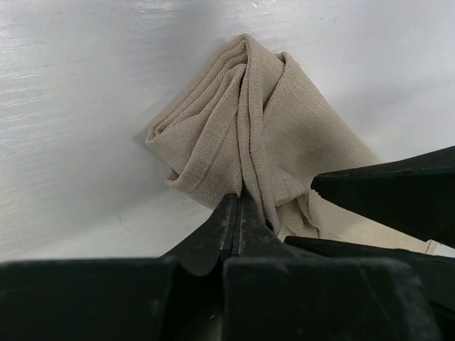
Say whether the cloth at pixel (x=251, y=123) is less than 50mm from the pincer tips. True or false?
True

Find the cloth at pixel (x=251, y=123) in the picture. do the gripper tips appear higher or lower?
Lower

